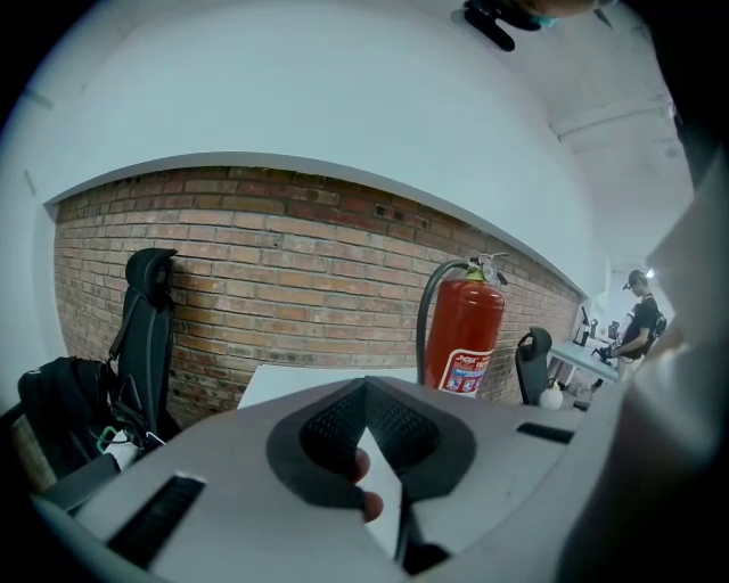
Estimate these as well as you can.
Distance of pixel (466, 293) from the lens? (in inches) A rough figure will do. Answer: 10 inches
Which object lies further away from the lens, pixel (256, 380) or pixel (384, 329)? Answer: pixel (384, 329)
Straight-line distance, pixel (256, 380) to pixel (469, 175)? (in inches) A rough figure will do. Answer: 41 inches
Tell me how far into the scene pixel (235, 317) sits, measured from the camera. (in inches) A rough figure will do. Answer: 21 inches
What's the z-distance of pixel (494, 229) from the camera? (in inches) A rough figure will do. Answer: 24 inches
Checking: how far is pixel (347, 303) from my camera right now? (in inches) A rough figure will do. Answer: 25 inches
